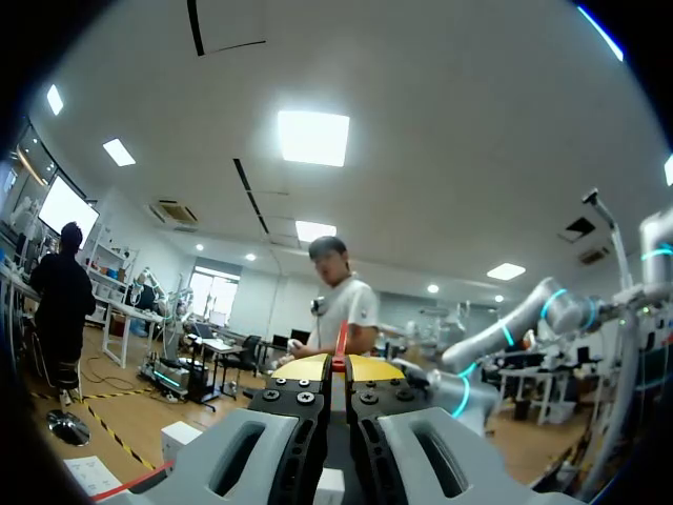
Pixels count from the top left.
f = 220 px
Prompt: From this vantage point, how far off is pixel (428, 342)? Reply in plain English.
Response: The camera is 2.20 m from pixel (428, 342).

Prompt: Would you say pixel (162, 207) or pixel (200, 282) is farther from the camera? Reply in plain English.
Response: pixel (200, 282)

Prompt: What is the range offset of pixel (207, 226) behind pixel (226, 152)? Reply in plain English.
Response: It's 1.72 m farther away.

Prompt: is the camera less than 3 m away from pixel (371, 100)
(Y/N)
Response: Y

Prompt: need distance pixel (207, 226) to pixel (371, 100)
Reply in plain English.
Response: Somewhere around 3.62 m.

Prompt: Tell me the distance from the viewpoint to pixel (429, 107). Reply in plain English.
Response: Maybe 1.29 m.

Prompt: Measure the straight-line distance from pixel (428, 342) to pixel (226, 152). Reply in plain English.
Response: Close to 2.98 m.

